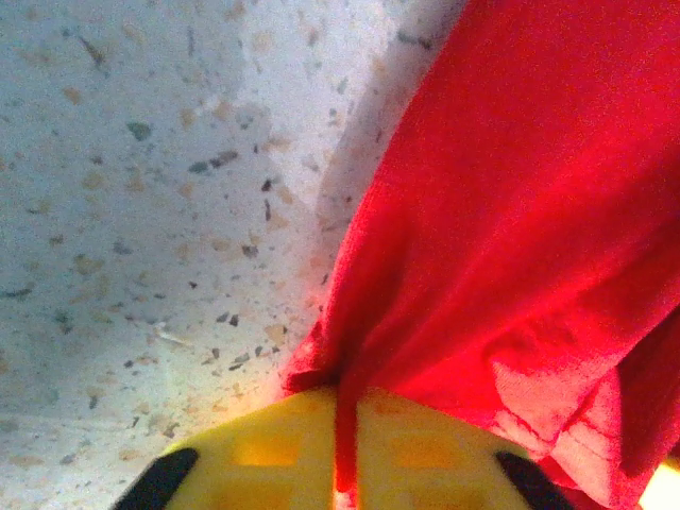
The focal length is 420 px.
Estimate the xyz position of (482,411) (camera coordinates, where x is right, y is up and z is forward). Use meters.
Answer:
(0.040, -0.044, 0.114)

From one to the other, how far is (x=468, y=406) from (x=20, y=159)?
4.30 inches

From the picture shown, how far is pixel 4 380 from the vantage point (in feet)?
0.203

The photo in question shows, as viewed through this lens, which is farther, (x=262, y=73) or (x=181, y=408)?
(x=181, y=408)

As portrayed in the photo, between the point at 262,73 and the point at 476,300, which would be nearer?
the point at 262,73

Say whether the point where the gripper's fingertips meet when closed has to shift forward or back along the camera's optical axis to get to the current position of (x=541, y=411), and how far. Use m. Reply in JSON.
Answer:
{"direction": "forward", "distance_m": 0.022}

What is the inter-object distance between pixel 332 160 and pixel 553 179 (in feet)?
0.151

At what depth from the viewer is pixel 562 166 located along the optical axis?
0.263 feet

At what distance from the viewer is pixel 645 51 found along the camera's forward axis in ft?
0.241

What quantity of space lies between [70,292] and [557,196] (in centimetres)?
9.0

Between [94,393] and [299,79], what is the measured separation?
6.1 centimetres

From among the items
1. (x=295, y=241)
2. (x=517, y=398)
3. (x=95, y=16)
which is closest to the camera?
(x=95, y=16)

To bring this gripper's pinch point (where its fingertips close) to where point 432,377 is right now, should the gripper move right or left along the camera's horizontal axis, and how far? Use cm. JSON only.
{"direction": "right", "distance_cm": 2.1}

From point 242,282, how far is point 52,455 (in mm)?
46

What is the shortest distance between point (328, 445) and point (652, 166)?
0.290ft

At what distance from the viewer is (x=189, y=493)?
2.11 inches

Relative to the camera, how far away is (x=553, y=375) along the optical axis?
0.348 ft

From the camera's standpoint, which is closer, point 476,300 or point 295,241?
point 295,241

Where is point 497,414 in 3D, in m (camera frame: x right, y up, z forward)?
(0.045, -0.045, 0.116)

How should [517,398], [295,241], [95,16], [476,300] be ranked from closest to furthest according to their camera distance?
[95,16] < [295,241] < [476,300] < [517,398]

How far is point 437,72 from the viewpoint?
0.065m

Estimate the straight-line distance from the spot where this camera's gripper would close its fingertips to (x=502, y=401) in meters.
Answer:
0.049

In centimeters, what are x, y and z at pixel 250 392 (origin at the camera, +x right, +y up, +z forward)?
(-1.8, -2.8, 8.4)

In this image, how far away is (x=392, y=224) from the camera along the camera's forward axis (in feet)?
0.248

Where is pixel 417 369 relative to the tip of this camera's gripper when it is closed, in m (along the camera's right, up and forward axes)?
(0.016, 0.008, 0.000)

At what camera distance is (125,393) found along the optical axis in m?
0.072

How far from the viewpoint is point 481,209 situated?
0.255 feet
